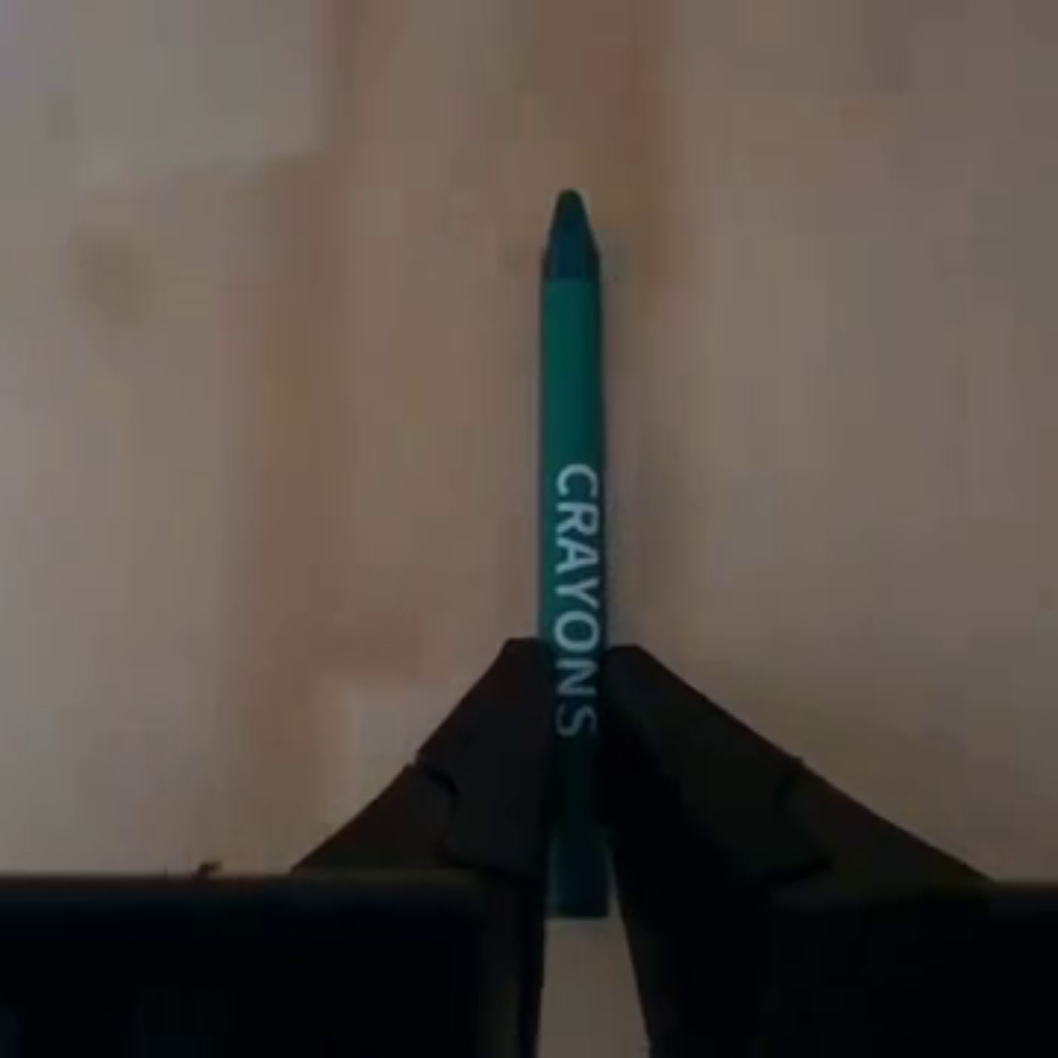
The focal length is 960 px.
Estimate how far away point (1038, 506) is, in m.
0.109
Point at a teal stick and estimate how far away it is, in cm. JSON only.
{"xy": [571, 489], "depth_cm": 11.0}
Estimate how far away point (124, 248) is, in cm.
14.7
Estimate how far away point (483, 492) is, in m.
0.125
